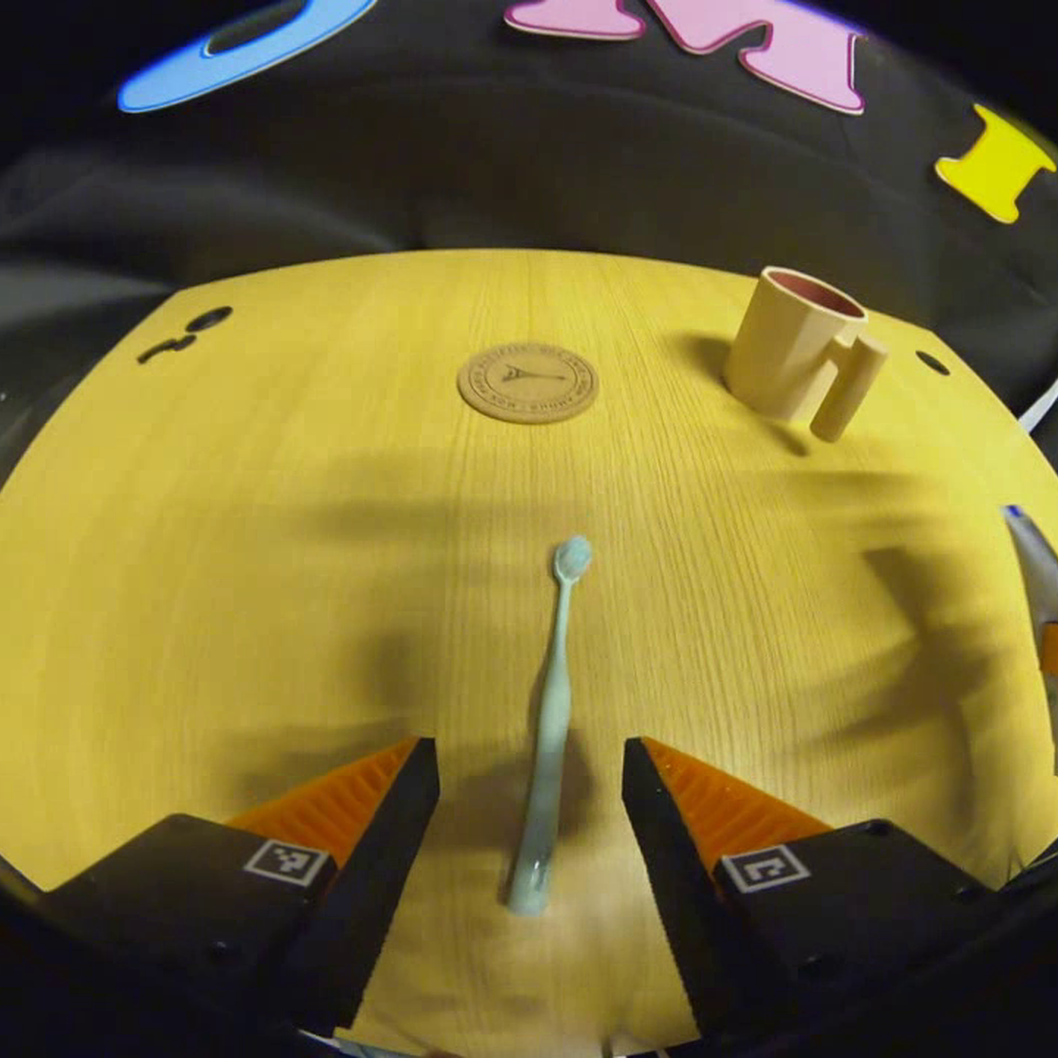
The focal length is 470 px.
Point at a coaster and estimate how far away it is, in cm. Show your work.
Location: (528, 385)
Endpoints: (457, 383), (597, 383)
Size in pixels = 597 - 457 = 140 px
Real size ~ 9.0 cm
Distance from the camera = focal length * real size / size in pixels = 470 * 9.0 / 140 = 30.2 cm
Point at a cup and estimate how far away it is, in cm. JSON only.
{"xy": [803, 351], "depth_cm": 23.4}
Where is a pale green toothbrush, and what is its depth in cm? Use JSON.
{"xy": [550, 720], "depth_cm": 16.3}
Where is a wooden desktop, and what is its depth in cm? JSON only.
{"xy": [215, 587], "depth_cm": 18.6}
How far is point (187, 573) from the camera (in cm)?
18.8
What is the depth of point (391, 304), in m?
0.34
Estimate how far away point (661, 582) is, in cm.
20.8
